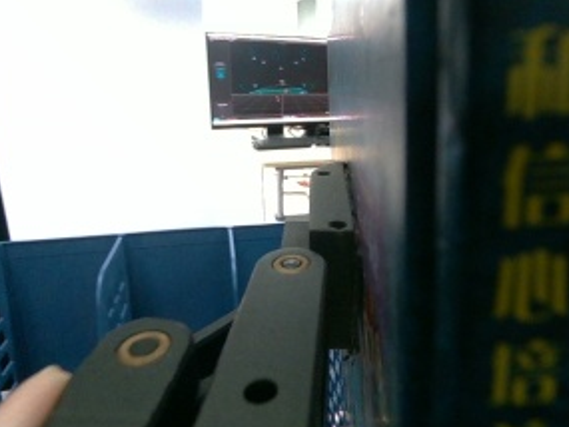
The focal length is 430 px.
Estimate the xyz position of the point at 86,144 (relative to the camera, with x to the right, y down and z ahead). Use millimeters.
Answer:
(-641, -227, 1496)

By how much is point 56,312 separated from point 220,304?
12.4 cm

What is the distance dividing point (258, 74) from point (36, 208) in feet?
2.927

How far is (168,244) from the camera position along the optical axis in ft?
1.177

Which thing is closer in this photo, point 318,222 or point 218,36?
point 318,222

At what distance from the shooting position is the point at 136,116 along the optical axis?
5.134 feet

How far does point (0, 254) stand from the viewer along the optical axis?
13.48 inches

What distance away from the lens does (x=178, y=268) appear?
36.5cm

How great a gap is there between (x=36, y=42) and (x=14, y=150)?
0.326 metres

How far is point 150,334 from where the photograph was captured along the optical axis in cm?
6.5

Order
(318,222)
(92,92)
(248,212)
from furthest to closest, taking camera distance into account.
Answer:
1. (248,212)
2. (92,92)
3. (318,222)

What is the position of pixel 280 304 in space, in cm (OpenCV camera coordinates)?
(0.0, 1.4, 6.9)

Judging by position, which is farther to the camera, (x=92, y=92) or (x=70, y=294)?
(x=92, y=92)

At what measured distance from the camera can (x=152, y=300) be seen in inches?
14.52

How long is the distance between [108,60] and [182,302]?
52.66 inches

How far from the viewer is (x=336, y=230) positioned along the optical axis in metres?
0.090

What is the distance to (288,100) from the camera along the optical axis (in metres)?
1.787

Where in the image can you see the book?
[516,206]
